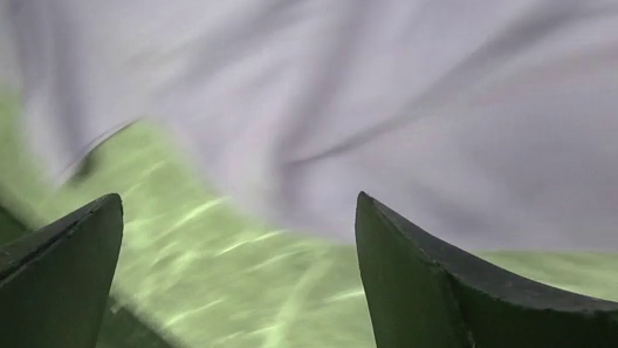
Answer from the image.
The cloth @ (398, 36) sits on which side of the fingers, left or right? From what I can see, right.
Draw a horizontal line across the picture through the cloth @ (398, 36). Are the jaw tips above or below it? In the picture, the jaw tips are below the cloth @ (398, 36).
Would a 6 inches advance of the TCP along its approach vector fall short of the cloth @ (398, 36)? No.
